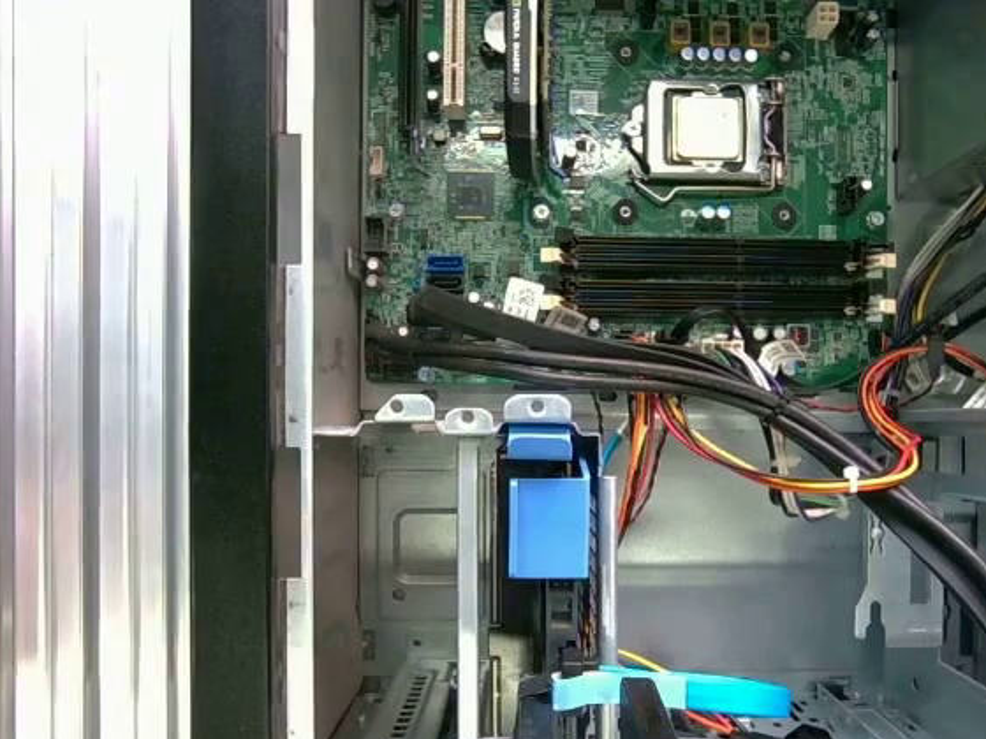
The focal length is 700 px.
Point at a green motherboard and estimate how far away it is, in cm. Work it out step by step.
Location: (444, 194)
Edge pixels: (367, 163), (886, 163)
Span in pixels = 886 - 367 = 519 px
Physical span ≈ 24.4 cm
Distance from the camera = focal length × physical span / span in pixels = 700 × 24.4 / 519 = 32.9 cm
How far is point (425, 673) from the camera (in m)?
0.317
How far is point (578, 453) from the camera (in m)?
0.193
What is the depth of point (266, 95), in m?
0.162
